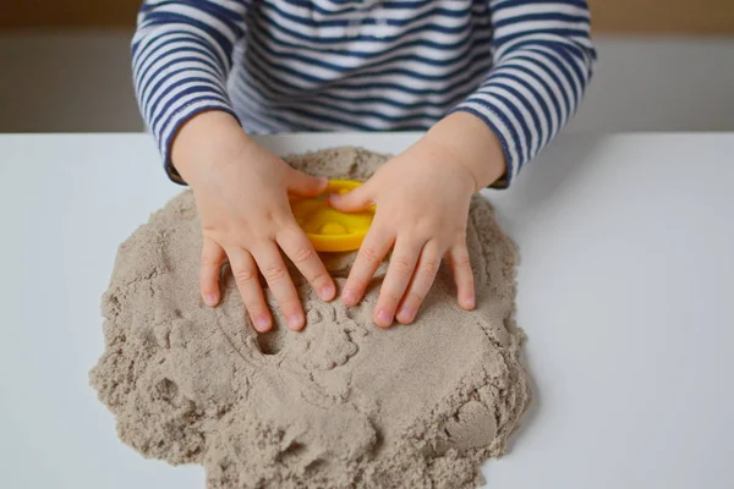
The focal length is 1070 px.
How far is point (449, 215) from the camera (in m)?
0.597
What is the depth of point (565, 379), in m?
0.567
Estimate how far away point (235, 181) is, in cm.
59.4
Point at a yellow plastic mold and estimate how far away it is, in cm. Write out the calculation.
Pixel: (332, 220)
Edge pixels: (290, 199), (365, 235)
Apparent span = √((365 − 290)² + (235 − 199)²) = 83 px
Physical span ≈ 4.6 cm
Depth = focal length × physical span ÷ apparent span = 1070 × 4.6 ÷ 83 = 59.3 cm
